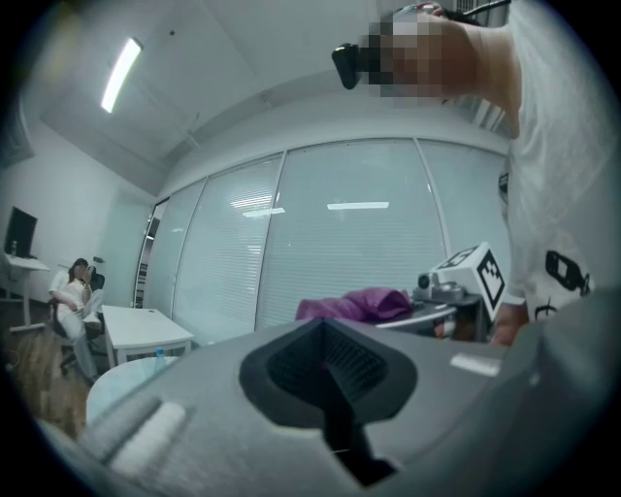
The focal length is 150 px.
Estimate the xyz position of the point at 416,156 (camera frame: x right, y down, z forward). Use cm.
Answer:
(76.4, -67.1, 86.0)

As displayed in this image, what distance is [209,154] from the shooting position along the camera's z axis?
5.552 ft

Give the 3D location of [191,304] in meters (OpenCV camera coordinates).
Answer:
(-1.107, 0.523, 1.041)

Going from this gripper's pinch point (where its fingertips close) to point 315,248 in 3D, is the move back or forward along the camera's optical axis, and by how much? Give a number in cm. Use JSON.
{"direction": "forward", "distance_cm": 76.6}

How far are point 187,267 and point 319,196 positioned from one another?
1417 millimetres

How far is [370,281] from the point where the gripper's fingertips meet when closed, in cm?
71.2

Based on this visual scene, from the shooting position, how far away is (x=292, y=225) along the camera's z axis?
37.96 inches

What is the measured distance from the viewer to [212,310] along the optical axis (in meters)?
0.962

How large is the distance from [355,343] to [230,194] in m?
1.559

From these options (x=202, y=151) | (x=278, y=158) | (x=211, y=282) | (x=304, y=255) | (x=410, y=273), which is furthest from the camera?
(x=202, y=151)

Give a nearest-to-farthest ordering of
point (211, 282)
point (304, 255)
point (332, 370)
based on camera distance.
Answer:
point (332, 370), point (304, 255), point (211, 282)

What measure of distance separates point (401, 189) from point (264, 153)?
126.0cm

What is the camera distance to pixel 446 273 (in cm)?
14.7

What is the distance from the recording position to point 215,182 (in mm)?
1421

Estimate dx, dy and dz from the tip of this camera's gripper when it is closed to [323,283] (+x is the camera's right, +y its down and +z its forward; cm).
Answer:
(4.4, 15.8, 69.7)

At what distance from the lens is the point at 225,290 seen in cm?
97.1

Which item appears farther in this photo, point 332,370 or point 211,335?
point 211,335

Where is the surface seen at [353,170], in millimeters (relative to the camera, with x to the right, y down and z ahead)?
(282, -549, 965)

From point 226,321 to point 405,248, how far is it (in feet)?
4.164

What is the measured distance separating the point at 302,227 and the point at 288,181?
0.442 metres

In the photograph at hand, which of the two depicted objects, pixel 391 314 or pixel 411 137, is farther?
pixel 411 137

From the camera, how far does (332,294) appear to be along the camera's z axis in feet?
2.552

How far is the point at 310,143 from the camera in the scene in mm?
1128

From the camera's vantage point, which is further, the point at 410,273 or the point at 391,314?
the point at 410,273

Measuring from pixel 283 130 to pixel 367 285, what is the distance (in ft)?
5.502

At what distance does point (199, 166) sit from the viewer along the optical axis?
1680 millimetres

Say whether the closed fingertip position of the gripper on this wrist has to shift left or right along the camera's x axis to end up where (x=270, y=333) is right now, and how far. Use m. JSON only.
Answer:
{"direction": "left", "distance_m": 0.035}
